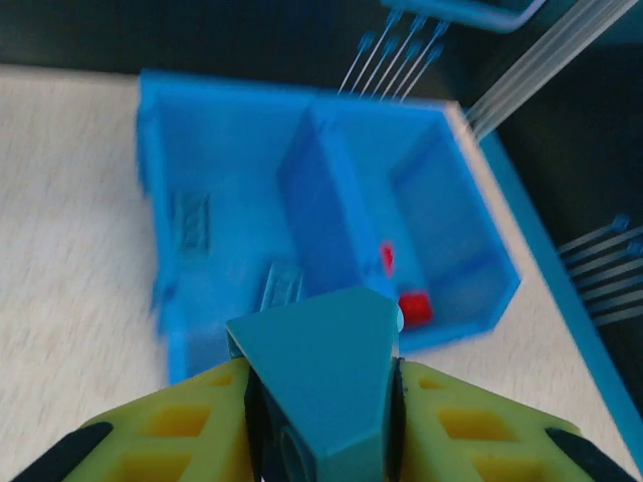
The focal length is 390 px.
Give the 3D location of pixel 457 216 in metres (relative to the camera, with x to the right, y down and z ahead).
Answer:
(0.142, -0.025, 0.406)

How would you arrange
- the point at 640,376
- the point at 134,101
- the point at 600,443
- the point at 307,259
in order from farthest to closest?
the point at 640,376 → the point at 600,443 → the point at 134,101 → the point at 307,259

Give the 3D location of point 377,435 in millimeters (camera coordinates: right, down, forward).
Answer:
(9, 31, 62)

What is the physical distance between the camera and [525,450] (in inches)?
2.19

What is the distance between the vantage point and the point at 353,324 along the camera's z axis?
95 mm

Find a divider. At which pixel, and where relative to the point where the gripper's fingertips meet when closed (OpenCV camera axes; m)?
[317,201], offset (-0.004, -0.069, 0.259)

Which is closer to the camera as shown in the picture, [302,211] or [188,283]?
[188,283]

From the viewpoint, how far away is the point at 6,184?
32.8 cm

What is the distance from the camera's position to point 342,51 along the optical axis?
0.479 metres

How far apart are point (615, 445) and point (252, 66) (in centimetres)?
62.2

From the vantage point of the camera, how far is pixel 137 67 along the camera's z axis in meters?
0.419

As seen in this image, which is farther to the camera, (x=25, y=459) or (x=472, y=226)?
(x=472, y=226)

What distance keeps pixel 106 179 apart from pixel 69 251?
3.07 inches

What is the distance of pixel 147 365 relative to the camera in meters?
0.310

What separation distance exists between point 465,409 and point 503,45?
2.006 feet

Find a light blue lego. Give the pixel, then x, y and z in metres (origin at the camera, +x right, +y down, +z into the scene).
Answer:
[332,346], at (0.002, 0.023, 0.085)

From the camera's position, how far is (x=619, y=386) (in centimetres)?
51.6

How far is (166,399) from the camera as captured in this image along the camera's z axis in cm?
7.1

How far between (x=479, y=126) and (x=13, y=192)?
645mm
